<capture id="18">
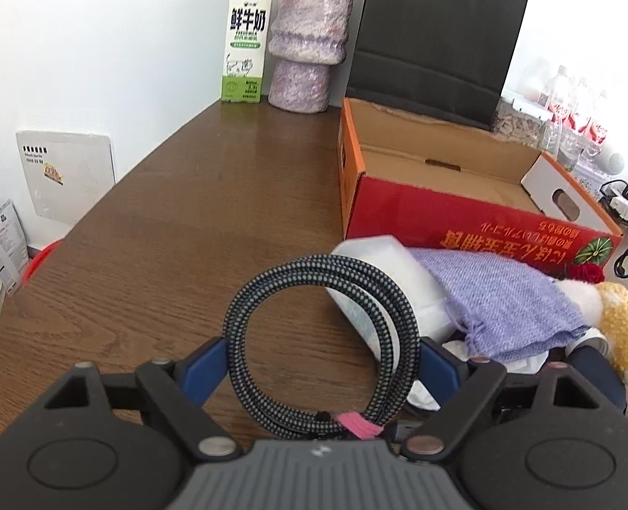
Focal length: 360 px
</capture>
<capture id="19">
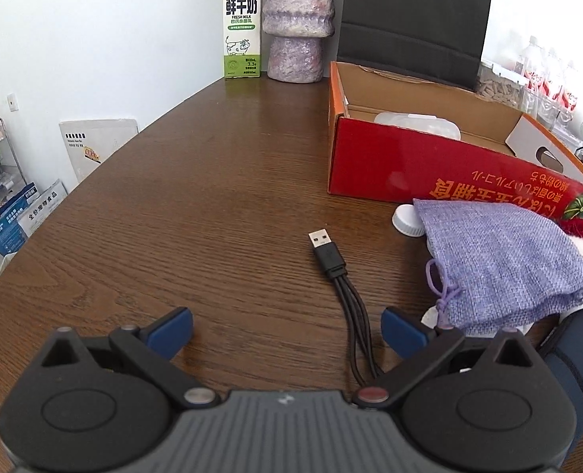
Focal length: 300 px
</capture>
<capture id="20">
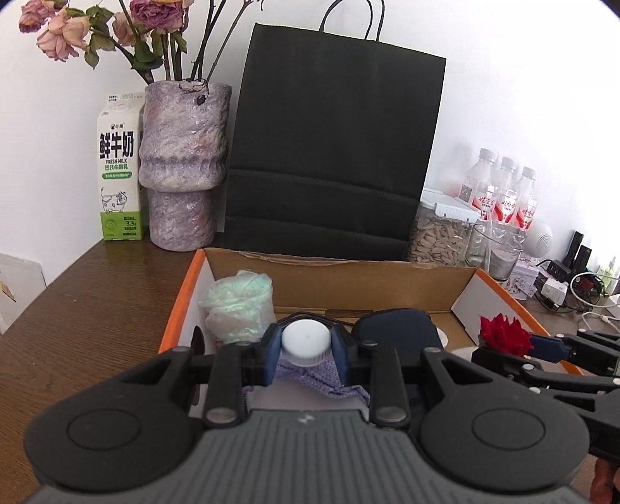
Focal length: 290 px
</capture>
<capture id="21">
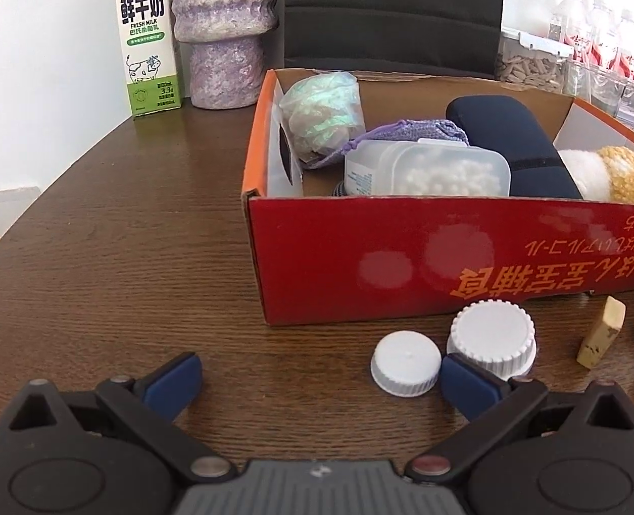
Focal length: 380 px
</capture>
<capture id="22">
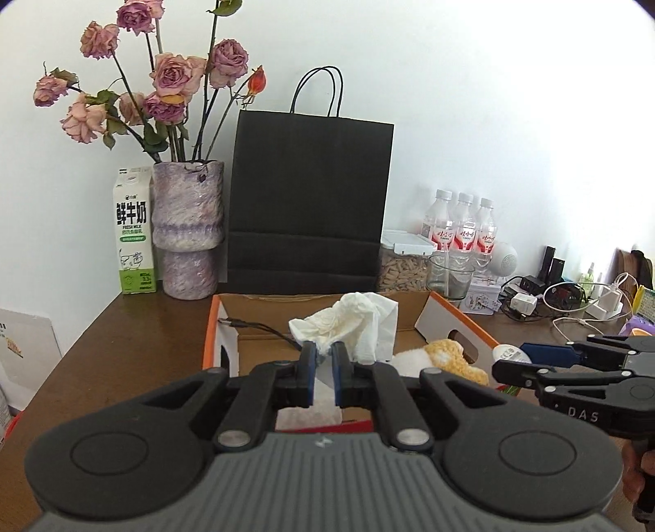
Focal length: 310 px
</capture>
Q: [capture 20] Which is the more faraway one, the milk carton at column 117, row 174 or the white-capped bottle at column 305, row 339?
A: the milk carton
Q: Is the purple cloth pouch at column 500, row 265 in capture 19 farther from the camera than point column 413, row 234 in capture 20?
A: no
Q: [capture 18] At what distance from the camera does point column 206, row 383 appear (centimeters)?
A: 11.9 cm
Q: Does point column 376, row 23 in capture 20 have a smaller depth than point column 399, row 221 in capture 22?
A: yes
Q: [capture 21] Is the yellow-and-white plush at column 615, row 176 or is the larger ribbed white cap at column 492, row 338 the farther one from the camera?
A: the yellow-and-white plush
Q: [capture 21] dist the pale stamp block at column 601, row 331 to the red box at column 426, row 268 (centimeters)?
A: 9.3 cm
